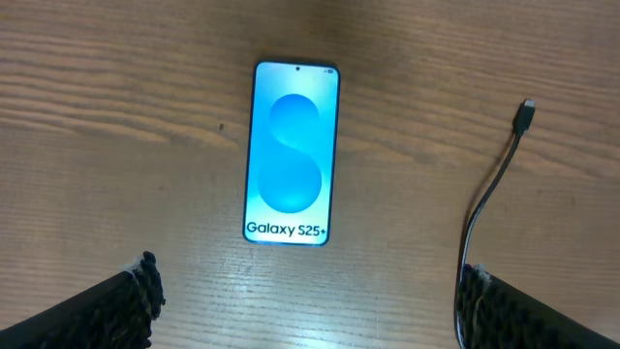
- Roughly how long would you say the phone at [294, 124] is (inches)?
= 6.1
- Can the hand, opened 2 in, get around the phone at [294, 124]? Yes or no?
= No.
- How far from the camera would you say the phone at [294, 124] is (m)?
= 0.272
